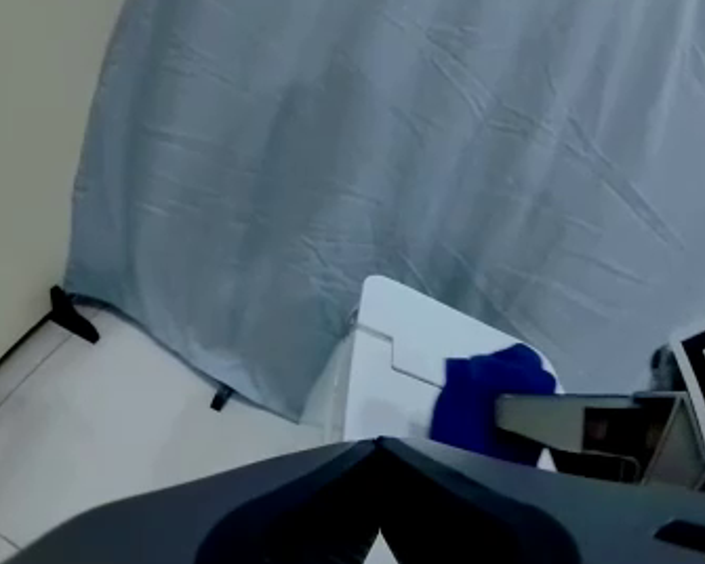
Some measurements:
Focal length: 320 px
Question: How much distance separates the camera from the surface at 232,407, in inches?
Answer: around 29.3 inches

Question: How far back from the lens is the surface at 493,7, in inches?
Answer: around 15.2 inches

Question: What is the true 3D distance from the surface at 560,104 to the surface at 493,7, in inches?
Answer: around 7.9 inches

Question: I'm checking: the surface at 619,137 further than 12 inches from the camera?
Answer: yes

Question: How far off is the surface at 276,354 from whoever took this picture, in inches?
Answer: around 28.7 inches

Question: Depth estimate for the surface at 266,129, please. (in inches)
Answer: around 20.9 inches

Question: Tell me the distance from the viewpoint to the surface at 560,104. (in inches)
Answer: around 17.2 inches

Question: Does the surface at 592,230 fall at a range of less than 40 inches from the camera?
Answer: yes

